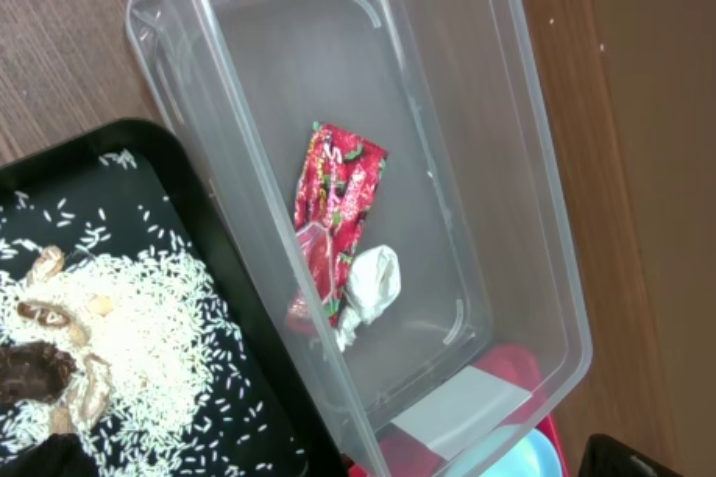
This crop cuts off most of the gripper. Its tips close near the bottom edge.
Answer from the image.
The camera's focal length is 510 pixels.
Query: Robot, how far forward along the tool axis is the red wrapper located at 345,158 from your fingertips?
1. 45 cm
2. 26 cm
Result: 2.
